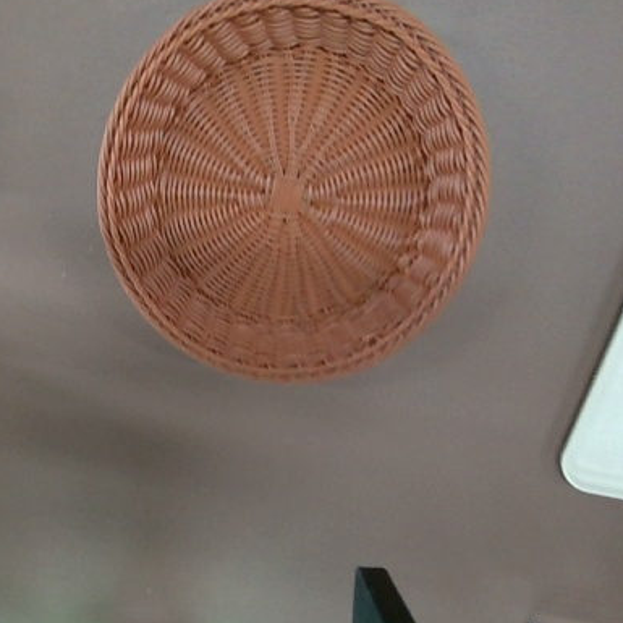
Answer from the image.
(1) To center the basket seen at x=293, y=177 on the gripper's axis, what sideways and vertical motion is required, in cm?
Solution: Right 7.3 cm and up 15.3 cm.
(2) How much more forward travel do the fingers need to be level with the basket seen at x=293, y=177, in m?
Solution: 0.371 m.
